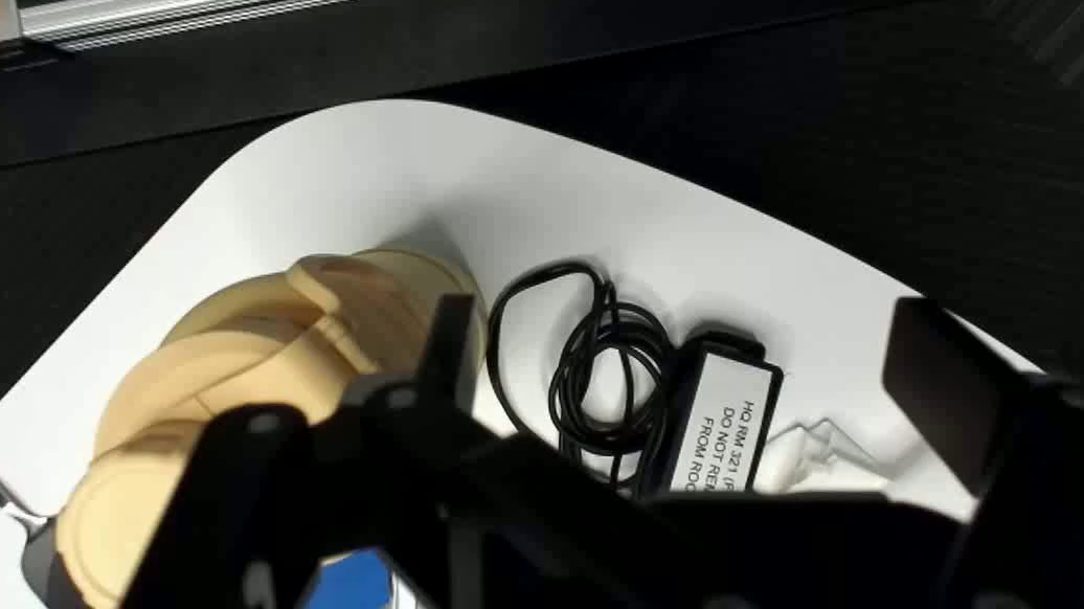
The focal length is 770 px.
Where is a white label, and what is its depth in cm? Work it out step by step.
Position in the image: (720, 440)
Edges: (688, 420), (759, 439)
Apparent size = √((759 - 688)² + (439 - 420)²) = 73 px
Physical size ≈ 4.0 cm
Depth = focal length · physical size / apparent size = 770 · 4.0 / 73 = 42.2 cm
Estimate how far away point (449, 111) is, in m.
0.424
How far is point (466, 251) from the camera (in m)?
0.427
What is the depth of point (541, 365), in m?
0.429
